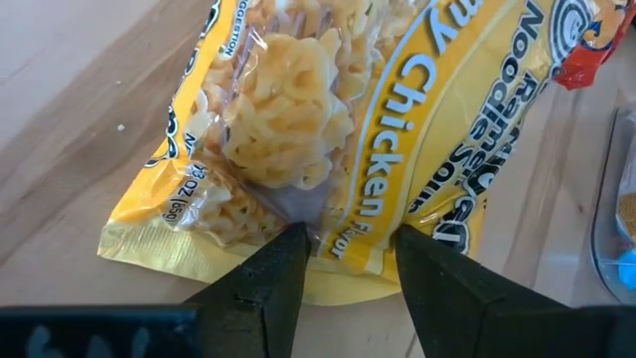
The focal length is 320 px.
The distance from the fingertips to the yellow Creamy Chicken packet at pixel <352, 102> is 0.049 m.
